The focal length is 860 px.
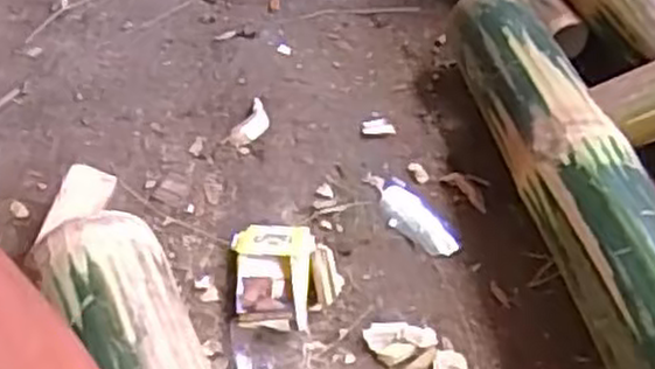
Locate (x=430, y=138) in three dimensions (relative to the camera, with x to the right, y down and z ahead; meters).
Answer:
(0.105, -0.048, 0.888)

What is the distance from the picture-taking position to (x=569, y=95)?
792 mm

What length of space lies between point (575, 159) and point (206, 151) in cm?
35.7

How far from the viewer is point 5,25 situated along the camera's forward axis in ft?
3.394

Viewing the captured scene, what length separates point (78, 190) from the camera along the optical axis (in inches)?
30.75

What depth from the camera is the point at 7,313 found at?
1.142ft

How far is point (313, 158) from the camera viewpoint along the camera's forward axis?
852 mm

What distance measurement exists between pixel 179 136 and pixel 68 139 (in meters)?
0.115

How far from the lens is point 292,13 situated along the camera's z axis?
102.3cm

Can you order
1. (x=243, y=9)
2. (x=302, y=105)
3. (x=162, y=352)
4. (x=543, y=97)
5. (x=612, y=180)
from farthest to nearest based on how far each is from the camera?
(x=243, y=9) > (x=302, y=105) > (x=543, y=97) > (x=612, y=180) > (x=162, y=352)

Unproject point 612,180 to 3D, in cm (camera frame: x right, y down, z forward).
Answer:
(23.3, -0.5, 71.8)

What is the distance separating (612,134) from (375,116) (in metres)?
0.246

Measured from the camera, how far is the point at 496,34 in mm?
873

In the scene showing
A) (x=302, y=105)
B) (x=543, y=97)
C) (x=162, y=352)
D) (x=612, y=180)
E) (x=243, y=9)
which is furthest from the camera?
(x=243, y=9)

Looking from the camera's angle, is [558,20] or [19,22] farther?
[19,22]

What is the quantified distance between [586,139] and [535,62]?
4.32 inches

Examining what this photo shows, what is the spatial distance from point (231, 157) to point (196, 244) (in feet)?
0.350

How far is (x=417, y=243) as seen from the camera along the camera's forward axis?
801 mm

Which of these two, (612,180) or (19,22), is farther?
(19,22)

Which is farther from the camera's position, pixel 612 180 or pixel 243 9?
pixel 243 9

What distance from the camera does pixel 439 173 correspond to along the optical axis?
2.806 feet

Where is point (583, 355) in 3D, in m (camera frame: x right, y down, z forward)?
(0.210, 0.139, 0.734)

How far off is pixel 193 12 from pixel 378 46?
0.234 meters
